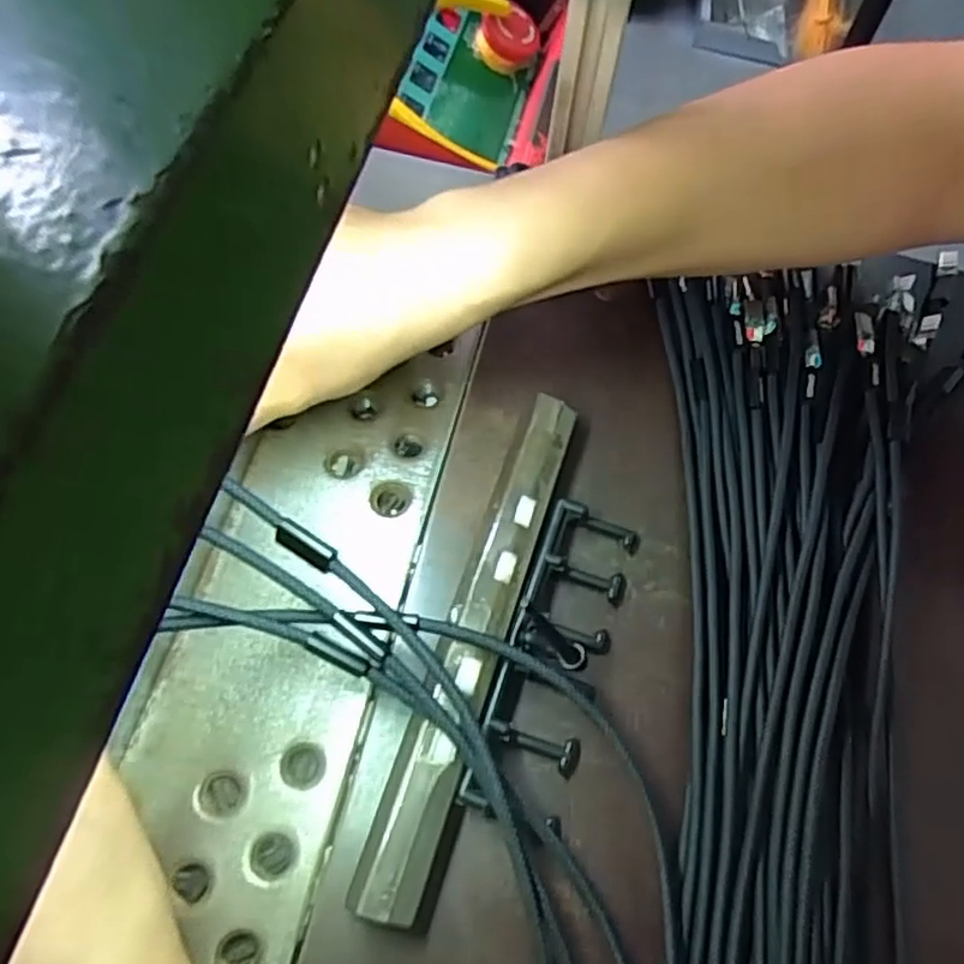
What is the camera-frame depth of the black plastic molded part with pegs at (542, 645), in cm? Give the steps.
Edge pixels: (579, 502), (490, 815)
True span across the line of sight ≈ 11.1 cm
Span in pixels = √((579 - 490)² + (815 - 502)²) = 325 px
Focal length ≈ 750 px
Distance from the camera = focal length · true span / span in pixels = 750 · 11.1 / 325 = 25.6 cm
